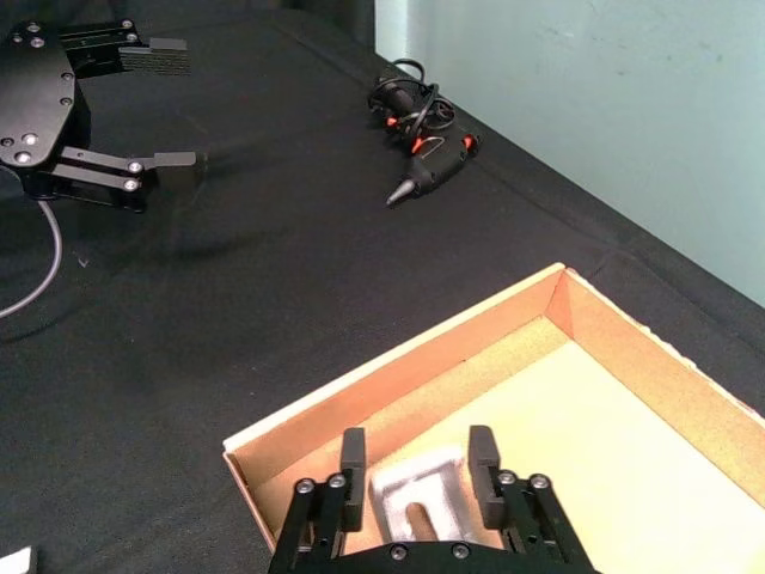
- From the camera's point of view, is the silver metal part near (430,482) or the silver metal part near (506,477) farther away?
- The silver metal part near (430,482).
